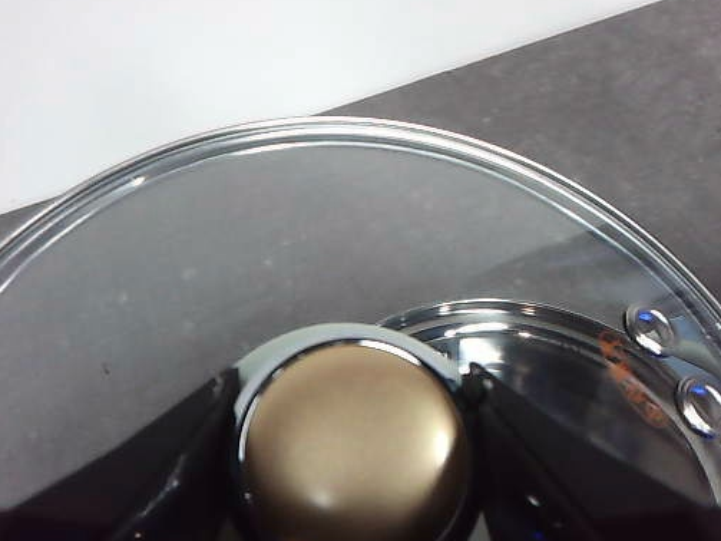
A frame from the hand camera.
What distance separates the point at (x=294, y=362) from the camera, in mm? About 114 mm from the camera.
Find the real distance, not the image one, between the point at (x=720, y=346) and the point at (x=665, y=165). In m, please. My estimate is 0.591 m.
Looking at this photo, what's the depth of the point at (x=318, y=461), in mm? About 104 mm from the camera.
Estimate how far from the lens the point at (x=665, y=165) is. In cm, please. The camera is 70.5 cm from the point at (x=665, y=165).
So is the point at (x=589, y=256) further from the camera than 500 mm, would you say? nope
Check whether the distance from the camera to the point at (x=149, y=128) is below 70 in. yep
